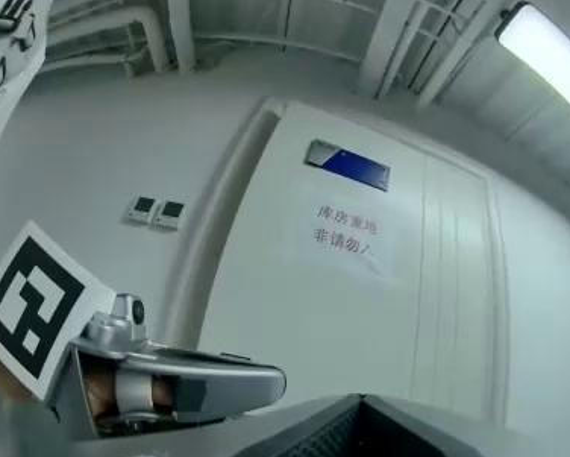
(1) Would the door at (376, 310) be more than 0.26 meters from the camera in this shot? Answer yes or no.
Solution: yes
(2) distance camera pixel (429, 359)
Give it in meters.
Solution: 0.490 meters
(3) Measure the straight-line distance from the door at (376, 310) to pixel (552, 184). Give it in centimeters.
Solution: 161.0 centimeters
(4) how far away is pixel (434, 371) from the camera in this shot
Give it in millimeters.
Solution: 472 millimeters
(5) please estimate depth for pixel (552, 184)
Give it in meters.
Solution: 0.880 meters
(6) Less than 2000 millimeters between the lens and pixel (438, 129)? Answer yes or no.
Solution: yes
